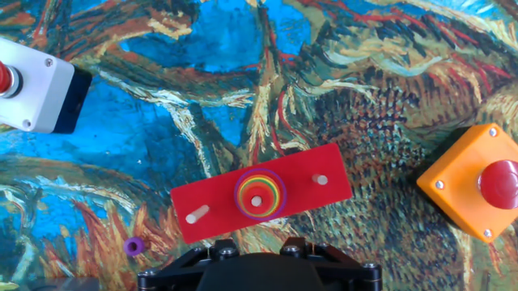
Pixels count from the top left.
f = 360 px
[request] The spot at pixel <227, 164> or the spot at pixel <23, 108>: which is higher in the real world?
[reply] It's the spot at pixel <23, 108>.
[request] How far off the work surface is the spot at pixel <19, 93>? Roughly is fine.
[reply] Its height is 7 cm.
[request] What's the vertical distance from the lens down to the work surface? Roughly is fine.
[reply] It's 37 cm up.
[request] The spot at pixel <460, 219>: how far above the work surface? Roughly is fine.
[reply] It's 5 cm up.
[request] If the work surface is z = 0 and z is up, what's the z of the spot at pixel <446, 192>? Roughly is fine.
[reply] Its height is 5 cm.
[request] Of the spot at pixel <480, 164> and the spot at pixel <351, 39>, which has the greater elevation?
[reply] The spot at pixel <480, 164> is higher.
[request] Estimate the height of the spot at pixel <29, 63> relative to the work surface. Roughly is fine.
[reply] Its height is 6 cm.
